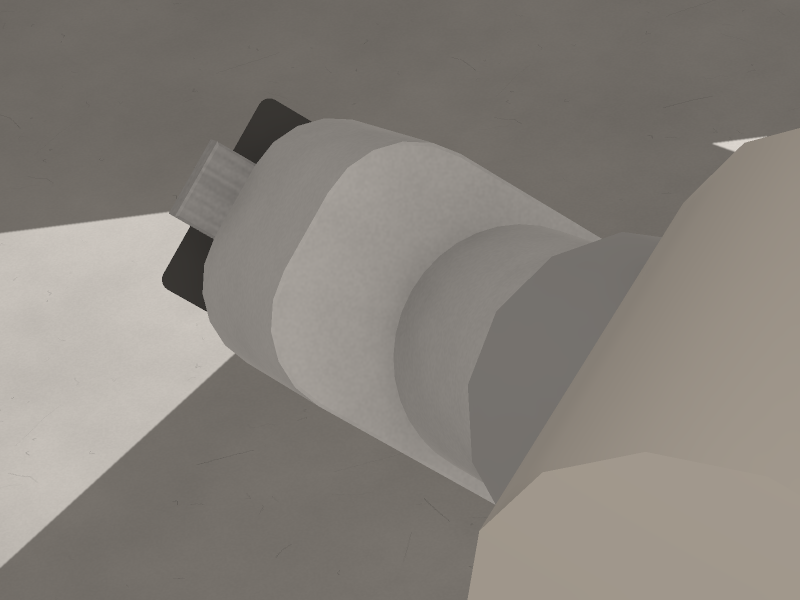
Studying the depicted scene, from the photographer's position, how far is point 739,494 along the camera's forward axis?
0.403 m

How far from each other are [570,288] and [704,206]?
3.9 cm

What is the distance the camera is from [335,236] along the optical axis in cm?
55.9

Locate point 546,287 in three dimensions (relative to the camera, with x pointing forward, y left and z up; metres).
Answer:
(0.501, -0.023, 0.002)

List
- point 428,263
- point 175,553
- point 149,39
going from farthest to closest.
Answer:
point 149,39, point 175,553, point 428,263

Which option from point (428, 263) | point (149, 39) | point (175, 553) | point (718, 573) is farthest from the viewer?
point (149, 39)

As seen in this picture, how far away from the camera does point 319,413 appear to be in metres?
0.896

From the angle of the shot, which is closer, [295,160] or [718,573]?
[718,573]

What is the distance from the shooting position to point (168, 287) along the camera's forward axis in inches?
24.01

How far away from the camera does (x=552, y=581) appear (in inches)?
16.80

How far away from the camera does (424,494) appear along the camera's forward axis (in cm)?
86.2

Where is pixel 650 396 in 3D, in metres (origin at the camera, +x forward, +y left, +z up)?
(0.418, -0.033, -0.013)

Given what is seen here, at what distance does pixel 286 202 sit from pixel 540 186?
404 millimetres

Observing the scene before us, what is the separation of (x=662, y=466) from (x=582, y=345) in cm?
6.9

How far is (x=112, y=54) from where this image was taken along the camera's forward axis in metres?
1.067

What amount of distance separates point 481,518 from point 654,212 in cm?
14.7

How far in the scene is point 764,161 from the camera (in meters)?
0.462

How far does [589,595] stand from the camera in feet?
1.396

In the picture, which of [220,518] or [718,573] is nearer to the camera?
[718,573]

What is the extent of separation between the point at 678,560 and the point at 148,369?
52.0cm

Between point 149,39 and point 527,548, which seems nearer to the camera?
point 527,548

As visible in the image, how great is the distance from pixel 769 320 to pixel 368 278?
149 mm

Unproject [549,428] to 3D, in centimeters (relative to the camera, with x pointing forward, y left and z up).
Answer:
(43.8, -2.1, -1.8)
